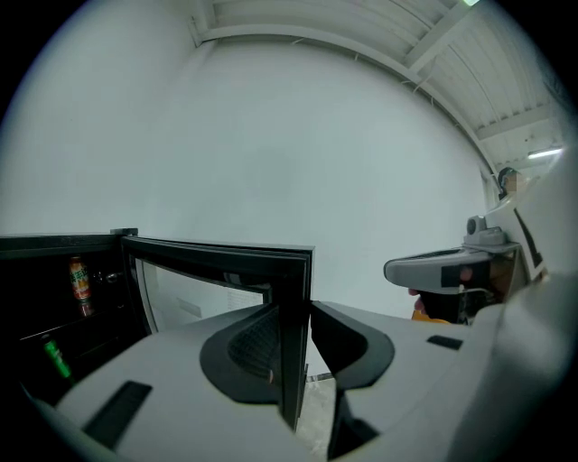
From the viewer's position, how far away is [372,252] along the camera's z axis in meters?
0.593

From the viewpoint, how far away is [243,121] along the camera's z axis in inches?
22.24

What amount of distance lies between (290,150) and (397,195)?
1.981 ft

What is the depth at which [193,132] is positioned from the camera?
0.532 m

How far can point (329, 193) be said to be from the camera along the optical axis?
1.865ft

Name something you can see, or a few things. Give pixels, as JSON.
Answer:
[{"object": "open fridge door", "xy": [218, 255]}]

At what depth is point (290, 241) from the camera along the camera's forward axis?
0.612m

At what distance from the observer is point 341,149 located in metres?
0.562

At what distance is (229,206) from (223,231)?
11.8 centimetres

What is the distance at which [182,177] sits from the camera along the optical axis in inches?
21.23

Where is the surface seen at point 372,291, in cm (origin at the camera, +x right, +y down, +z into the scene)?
(42.5, 30.8, 60.7)

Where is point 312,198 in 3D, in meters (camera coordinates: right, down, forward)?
(0.101, -0.144, 0.585)

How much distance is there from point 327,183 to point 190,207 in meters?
0.642

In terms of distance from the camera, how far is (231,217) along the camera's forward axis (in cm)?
58.0

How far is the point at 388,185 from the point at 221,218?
836 millimetres
